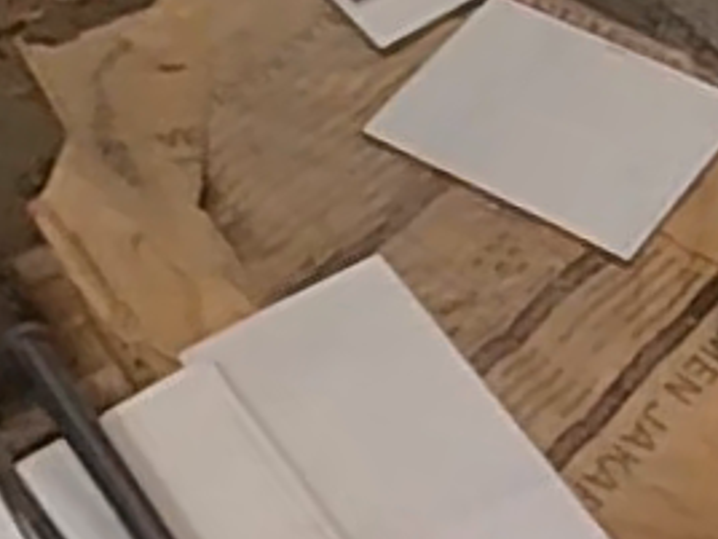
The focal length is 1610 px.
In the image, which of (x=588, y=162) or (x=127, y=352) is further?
(x=588, y=162)

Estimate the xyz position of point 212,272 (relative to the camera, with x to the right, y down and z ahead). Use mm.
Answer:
(-89, 2, 1003)

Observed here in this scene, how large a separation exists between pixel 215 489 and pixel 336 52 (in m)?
0.383

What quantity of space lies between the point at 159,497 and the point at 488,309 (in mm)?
245

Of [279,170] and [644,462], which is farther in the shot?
[279,170]

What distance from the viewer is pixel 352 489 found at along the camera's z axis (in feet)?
2.898

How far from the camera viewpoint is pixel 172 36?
1140 mm

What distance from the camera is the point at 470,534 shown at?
0.865 meters

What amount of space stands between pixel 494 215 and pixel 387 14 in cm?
19.9

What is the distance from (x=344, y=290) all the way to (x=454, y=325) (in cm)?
7.0

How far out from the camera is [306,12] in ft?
3.767

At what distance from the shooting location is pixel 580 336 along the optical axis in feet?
3.159

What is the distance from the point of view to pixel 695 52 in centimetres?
109.4

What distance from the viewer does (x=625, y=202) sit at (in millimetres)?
1022

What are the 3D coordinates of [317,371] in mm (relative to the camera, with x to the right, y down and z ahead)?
(-24, 59, 940)

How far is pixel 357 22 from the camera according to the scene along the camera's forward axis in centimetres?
114.6

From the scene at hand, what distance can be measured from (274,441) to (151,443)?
0.067 m

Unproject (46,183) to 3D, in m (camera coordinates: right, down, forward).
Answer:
(-0.199, -0.055, 1.061)

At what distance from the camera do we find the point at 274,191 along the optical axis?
3.513ft

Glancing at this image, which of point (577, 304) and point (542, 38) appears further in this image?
point (542, 38)

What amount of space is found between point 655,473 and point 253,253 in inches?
11.57
